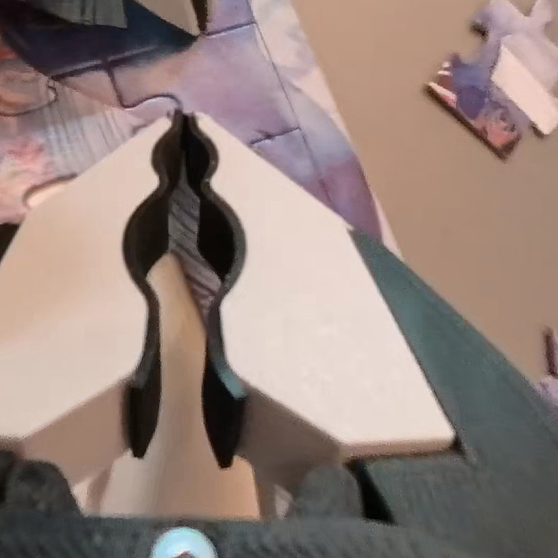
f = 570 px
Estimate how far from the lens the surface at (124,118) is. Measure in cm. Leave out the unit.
14.5

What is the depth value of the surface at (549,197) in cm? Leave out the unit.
19.5

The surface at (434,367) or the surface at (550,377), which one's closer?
surface at (434,367)

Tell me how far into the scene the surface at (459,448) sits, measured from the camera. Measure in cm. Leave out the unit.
7.3

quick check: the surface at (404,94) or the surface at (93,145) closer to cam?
surface at (93,145)

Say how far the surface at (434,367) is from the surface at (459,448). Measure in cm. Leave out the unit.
1.0

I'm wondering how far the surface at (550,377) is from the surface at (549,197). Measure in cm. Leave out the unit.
5.4

